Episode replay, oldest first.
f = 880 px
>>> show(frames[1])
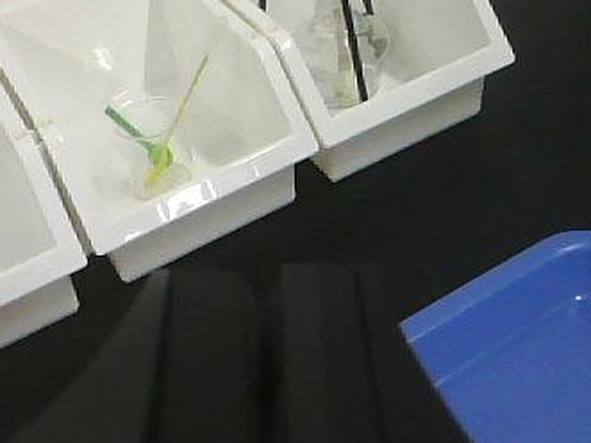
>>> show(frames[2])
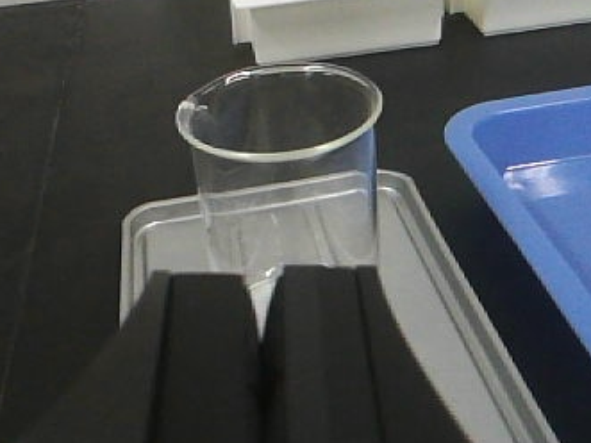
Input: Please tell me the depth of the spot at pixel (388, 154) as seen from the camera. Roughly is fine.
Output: 49 cm
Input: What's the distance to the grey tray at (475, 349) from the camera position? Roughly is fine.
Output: 35 cm
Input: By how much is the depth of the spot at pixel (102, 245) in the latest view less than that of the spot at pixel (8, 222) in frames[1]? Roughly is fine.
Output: 15 cm
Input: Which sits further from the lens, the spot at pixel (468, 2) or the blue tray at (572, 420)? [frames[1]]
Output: the spot at pixel (468, 2)
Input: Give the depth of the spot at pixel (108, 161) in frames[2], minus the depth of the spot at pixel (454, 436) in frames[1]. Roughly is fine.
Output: 42 cm
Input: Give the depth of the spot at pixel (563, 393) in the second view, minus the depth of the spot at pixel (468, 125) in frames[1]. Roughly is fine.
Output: -31 cm
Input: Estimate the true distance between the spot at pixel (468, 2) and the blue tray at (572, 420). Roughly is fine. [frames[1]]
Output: 29 cm
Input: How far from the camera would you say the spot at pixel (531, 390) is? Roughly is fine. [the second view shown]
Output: 34 cm
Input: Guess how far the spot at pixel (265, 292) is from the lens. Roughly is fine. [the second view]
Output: 32 cm
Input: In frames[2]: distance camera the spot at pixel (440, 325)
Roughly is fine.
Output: 37 cm
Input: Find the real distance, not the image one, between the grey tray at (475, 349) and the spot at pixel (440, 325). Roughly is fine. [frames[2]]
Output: 2 cm
